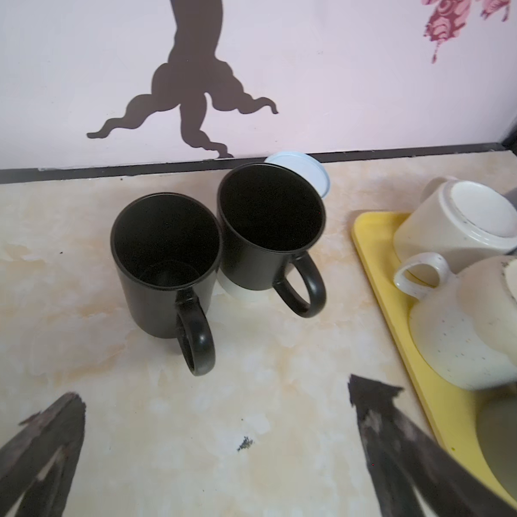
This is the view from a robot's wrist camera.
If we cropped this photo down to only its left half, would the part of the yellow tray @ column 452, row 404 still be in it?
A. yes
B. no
B.
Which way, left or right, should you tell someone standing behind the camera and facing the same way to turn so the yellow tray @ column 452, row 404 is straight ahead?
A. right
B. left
A.
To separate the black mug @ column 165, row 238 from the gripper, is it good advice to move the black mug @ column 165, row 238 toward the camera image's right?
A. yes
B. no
B.
